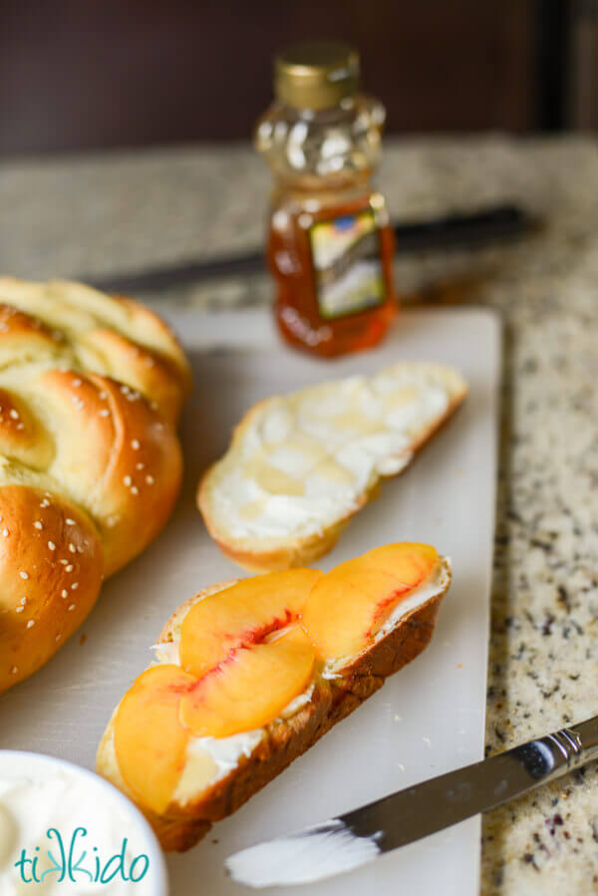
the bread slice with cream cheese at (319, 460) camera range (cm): 59
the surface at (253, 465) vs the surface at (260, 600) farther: surface at (253, 465)
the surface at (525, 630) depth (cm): 55
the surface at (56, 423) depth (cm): 56
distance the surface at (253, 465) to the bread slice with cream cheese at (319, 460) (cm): 3
